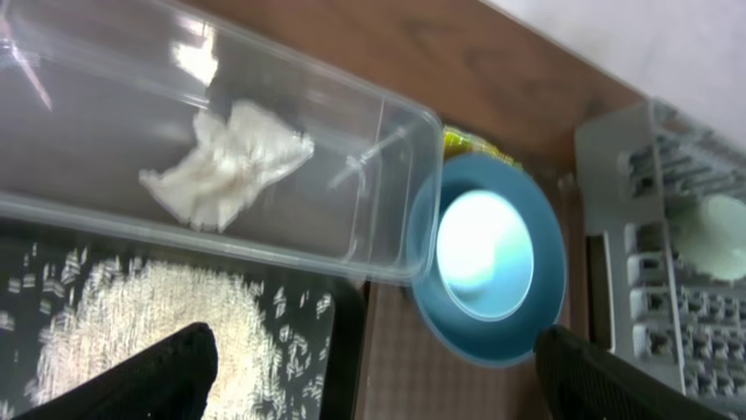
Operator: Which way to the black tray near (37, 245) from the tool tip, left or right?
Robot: Left.
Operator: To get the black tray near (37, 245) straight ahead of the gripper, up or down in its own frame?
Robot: Down.
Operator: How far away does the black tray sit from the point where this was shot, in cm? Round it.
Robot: 24 cm.
